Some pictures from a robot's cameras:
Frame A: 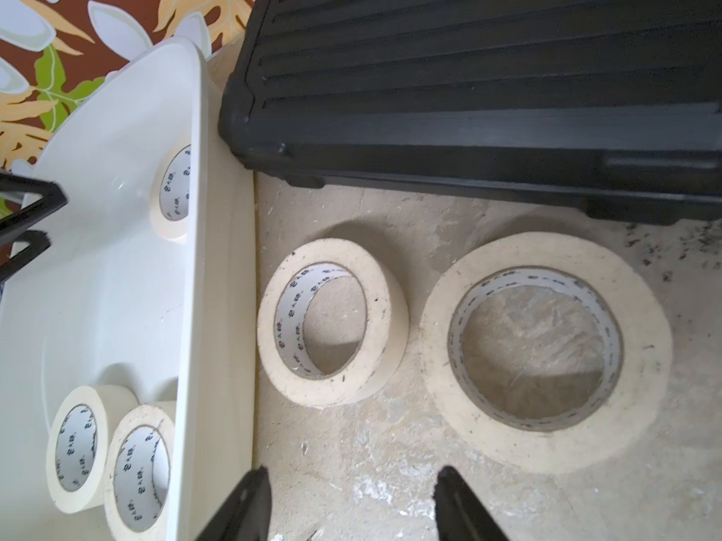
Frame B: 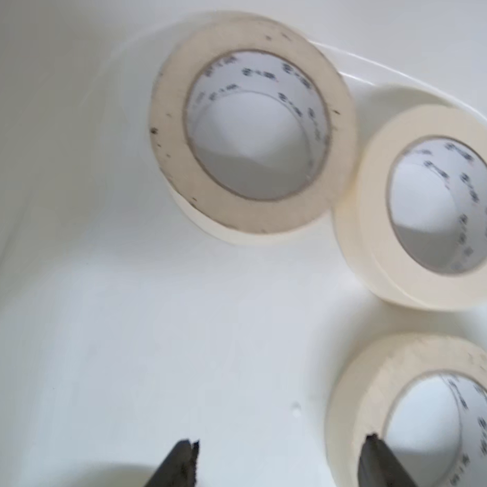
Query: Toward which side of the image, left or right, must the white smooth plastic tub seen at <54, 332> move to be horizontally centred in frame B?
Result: right
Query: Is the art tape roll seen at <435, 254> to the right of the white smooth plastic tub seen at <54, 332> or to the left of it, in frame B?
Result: right
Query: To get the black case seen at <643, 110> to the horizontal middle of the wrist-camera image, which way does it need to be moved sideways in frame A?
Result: left
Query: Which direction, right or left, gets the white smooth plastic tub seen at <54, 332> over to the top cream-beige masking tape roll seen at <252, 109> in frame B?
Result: right
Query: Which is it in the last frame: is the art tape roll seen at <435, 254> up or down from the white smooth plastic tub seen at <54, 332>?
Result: up
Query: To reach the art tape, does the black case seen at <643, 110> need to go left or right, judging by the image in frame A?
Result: left
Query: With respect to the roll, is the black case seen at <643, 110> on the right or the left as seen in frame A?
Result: right
